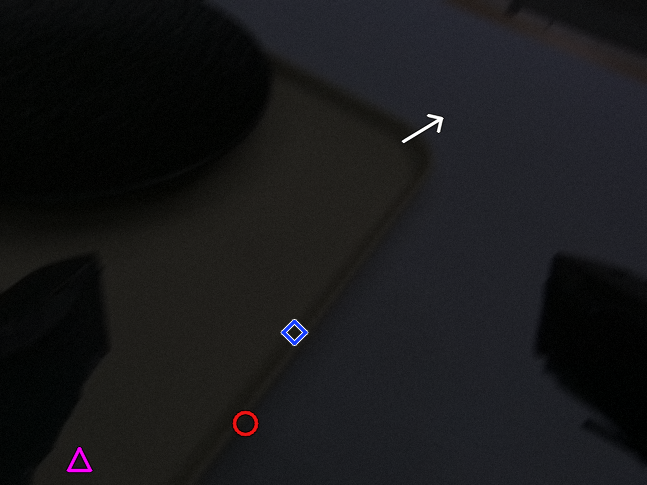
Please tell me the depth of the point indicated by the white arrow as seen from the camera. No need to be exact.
~30 cm
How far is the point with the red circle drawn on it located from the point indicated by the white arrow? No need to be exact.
~24 cm
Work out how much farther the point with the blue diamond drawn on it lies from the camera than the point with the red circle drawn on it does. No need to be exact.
~3 cm
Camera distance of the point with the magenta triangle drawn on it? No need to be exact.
~13 cm
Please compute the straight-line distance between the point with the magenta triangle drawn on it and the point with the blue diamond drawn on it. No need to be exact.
~9 cm
